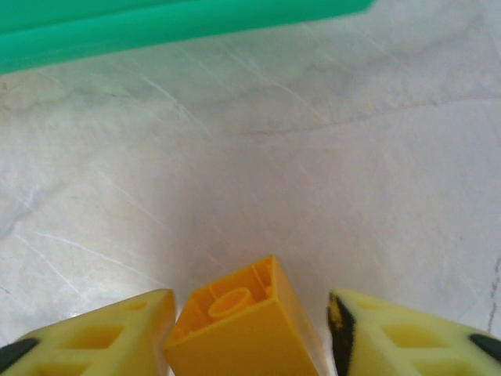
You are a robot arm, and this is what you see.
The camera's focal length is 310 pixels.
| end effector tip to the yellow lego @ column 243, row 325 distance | 0.8 in |
